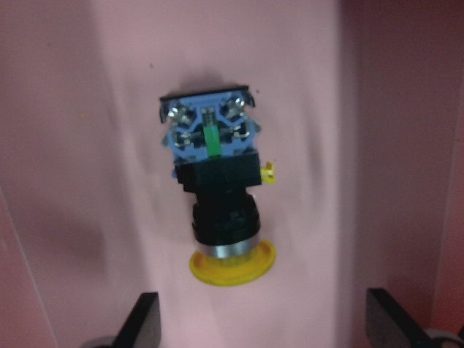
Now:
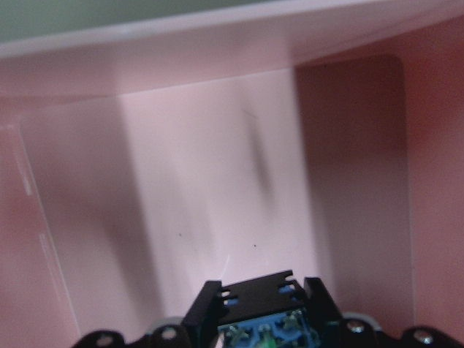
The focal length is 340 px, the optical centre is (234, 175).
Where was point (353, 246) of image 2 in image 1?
[389, 104]
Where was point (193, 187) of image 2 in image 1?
out of view
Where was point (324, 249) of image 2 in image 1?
[352, 106]
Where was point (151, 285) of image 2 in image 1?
[110, 143]
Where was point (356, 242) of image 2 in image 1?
[395, 99]
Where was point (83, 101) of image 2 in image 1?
out of view
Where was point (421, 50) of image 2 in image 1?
out of view
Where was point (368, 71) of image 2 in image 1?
out of view
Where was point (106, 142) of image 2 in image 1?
out of view
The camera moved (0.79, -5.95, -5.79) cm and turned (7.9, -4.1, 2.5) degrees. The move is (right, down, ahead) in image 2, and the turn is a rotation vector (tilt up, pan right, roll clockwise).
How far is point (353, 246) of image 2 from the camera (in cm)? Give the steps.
In image 1: (389, 104)
Lens distortion: small
Corrected for the turn = (389, 104) rotated by (-7.9, 4.1, -2.5) degrees = (414, 143)
Parallax in y = 143 - 246 = -103 px
Pixels from centre = 143 - 175 = -32 px
Depth = (focal length · move down - pixels from centre · move ahead) / parallax = (340 · (-5.95) - (-32) · (-5.79)) / (-103) = (-2023 - 185.28) / (-103) = -2208.28 / (-103) = 21.4 cm
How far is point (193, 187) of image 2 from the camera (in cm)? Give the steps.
In image 1: out of view, so can't triangulate
Estimated depth ≈ 20.0 cm
